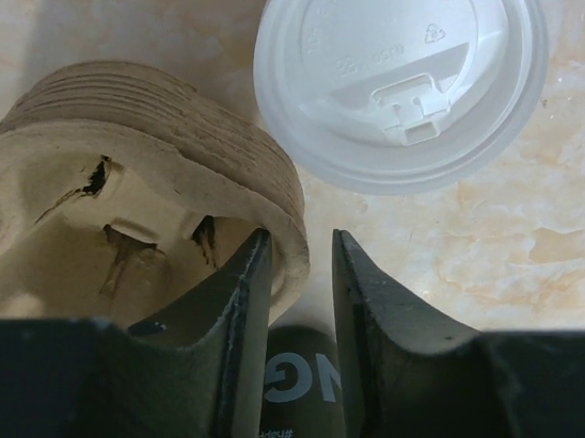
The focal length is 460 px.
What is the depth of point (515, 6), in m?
0.135
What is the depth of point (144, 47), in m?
0.183
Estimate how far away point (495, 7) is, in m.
0.135
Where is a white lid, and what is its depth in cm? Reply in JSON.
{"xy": [401, 48], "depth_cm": 14.4}
